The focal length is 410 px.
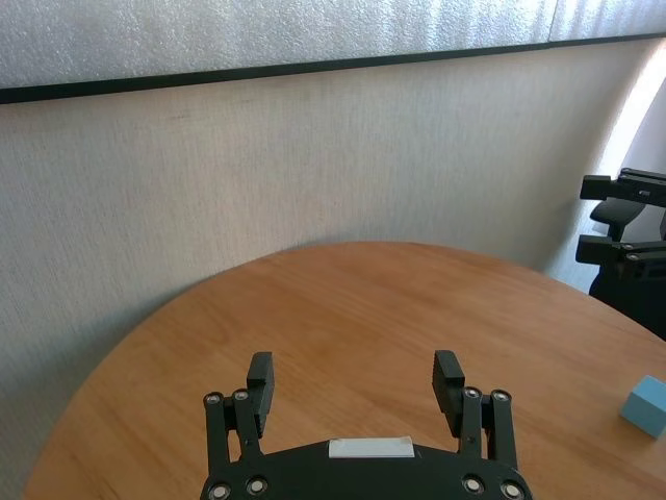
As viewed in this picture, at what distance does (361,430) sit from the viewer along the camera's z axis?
0.339 meters

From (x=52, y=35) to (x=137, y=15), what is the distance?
7.1 centimetres

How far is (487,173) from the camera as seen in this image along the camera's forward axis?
32.92 inches

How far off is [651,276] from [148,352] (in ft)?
1.407

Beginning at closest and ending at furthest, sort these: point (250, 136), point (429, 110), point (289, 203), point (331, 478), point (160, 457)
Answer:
point (331, 478) → point (160, 457) → point (250, 136) → point (289, 203) → point (429, 110)

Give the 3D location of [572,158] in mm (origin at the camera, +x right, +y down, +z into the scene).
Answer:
(633, -247, 1048)

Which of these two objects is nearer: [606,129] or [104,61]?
[104,61]

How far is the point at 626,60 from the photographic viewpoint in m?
0.995

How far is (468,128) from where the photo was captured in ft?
2.417

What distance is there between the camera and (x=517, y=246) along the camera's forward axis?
1074mm

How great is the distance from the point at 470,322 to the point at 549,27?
1.935ft

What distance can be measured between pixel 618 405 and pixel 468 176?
52.7 centimetres

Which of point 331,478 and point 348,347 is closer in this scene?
point 331,478

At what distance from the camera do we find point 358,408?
357 mm

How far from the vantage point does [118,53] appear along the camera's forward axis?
1.177 feet

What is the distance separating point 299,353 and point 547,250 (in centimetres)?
105.3

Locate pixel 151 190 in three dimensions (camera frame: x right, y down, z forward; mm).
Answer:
(-194, -71, 447)

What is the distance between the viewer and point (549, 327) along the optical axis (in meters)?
0.444

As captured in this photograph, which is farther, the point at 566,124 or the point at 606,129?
the point at 606,129

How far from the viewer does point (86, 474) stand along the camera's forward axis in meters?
0.308

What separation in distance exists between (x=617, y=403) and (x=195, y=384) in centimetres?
38.2

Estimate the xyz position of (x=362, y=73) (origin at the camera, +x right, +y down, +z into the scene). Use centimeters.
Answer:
(4.7, -24.4, 54.9)

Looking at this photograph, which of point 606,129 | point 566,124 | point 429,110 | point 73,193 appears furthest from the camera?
point 606,129
